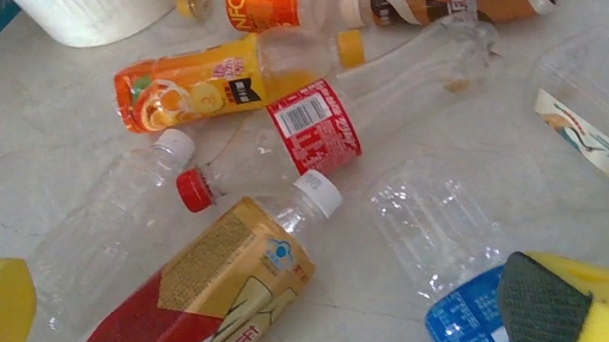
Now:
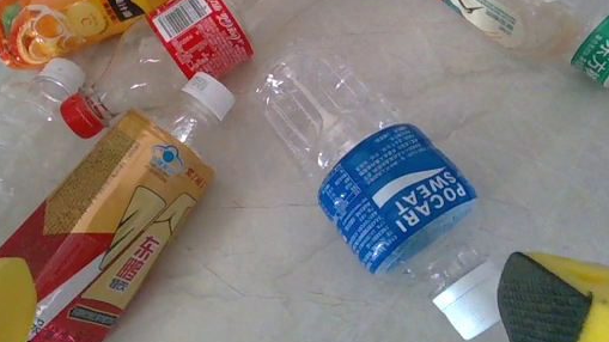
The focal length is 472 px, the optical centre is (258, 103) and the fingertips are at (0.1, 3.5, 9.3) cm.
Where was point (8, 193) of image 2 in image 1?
[123, 255]
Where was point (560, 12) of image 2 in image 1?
out of view
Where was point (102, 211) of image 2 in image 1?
[215, 295]
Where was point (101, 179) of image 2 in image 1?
[216, 264]
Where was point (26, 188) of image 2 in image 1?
[136, 251]
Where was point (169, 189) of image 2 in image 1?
[277, 283]
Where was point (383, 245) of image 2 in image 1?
out of view
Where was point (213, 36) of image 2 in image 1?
[329, 137]
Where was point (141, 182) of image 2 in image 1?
[253, 273]
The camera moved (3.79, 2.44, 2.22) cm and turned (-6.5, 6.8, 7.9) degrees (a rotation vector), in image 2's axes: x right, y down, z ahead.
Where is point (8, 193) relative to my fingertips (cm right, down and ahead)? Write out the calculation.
Same point in image 1: (123, 255)
Lens distortion: small
With the camera's turn undone = (123, 255) rotated by (6.5, -6.8, -7.9) degrees = (85, 223)
Parallax in x = 85 − 8 = 77 px
Pixels from centre = 85 − 258 = -173 px
Depth = (focal length × move right − pixels from centre × move ahead) / parallax = (472 × 3.79 − (-173) × 2.22) / 77 = (1788.88 − (-384.06)) / 77 = 2172.94 / 77 = 28.2 cm
Right of the camera ≈ -15.1 cm
Down from the camera ≈ 5.4 cm
From the fingertips = (right, down, depth) − fingertips = (-15.1, 5.4, 28.2) − (0.1, 3.5, 9.3) = (-15.2, 1.9, 18.9) cm
Between the fingers? no
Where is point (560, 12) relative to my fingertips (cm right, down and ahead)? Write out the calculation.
Same point in image 1: out of view, so can't triangulate
Estimated depth ≈ 23.8 cm
Right of the camera ≈ 15.4 cm
Down from the camera ≈ -4.6 cm
From the fingertips = (right, down, depth) − fingertips = (15.4, -4.6, 23.8) − (0.1, 3.5, 9.3) = (15.3, -8.1, 14.5) cm
Between the fingers? no
